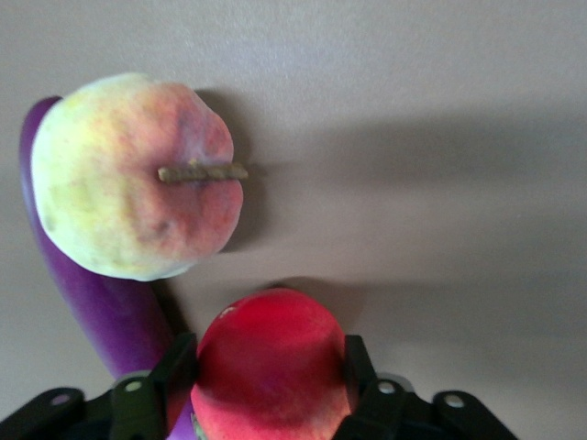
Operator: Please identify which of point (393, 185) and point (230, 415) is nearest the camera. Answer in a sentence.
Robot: Of the two, point (393, 185) and point (230, 415), the one nearest the camera is point (230, 415).
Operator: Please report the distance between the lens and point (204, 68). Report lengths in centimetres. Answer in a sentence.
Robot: In this image, the depth of point (204, 68) is roughly 16.4 centimeters.
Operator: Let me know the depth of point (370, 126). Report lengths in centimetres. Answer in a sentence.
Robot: By my estimate, point (370, 126) is 15.8 centimeters from the camera.
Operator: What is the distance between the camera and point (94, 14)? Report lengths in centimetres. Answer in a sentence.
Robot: The distance from the camera to point (94, 14) is 16.6 centimeters.
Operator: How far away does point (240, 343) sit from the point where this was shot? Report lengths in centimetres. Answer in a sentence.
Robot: By my estimate, point (240, 343) is 15.0 centimeters from the camera.
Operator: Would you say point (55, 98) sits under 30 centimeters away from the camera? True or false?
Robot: true
